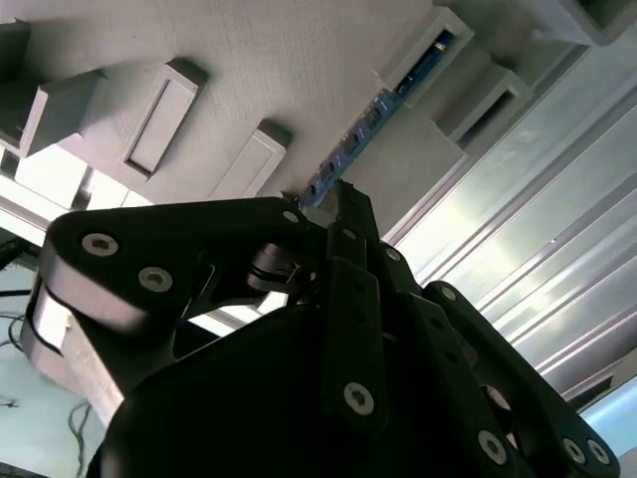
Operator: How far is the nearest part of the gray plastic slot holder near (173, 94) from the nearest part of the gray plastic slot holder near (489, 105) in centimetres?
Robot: 10.5 cm.
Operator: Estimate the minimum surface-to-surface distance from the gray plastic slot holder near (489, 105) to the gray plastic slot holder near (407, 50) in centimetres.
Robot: 1.9 cm.
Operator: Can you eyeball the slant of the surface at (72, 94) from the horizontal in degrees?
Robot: 88°.
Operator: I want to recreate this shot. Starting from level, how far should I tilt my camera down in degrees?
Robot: 58°.
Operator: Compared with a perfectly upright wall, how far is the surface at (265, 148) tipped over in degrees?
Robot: 80°.
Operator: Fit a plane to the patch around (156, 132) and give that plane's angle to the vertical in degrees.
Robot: 88°.
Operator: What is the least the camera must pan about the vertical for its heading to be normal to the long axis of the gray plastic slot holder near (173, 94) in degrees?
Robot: 55°.
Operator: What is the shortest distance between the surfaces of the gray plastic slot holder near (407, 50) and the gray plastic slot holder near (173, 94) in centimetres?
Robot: 7.5 cm.
